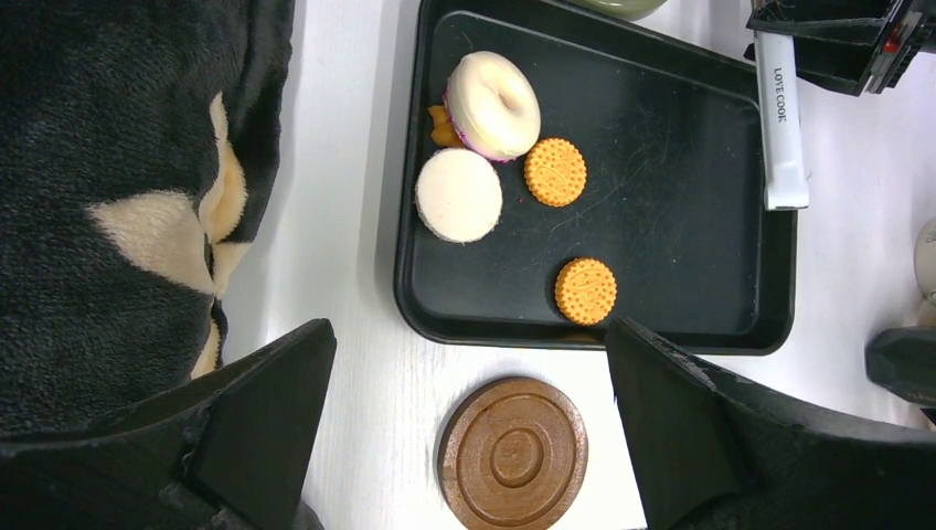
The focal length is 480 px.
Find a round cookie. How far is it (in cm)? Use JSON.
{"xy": [586, 286], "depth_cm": 34.3}
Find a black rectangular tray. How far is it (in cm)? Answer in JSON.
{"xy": [648, 99], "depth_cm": 38.4}
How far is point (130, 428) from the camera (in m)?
0.067
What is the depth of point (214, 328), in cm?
21.1
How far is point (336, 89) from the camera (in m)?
0.296
